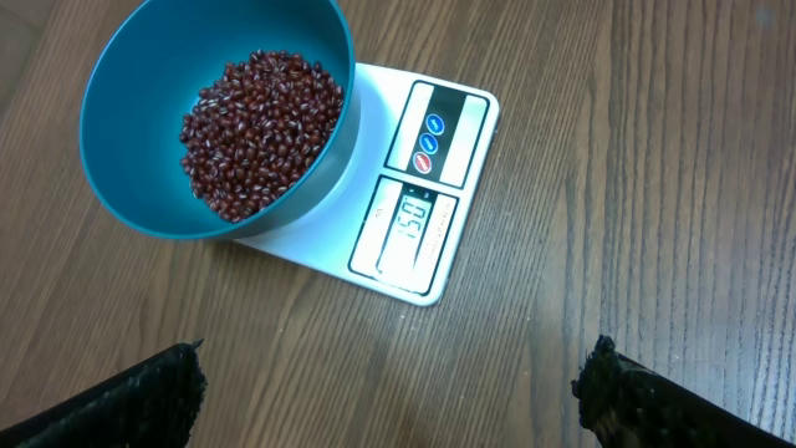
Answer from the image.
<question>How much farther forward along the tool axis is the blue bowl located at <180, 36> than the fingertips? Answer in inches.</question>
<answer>8.7</answer>
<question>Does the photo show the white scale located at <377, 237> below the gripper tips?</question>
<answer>no</answer>
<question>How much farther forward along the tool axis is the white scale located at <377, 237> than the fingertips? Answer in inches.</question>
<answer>6.5</answer>
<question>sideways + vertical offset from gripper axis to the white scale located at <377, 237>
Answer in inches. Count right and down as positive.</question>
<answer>(-0.6, 2.0)</answer>
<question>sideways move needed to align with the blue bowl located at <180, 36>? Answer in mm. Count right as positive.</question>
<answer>-144</answer>
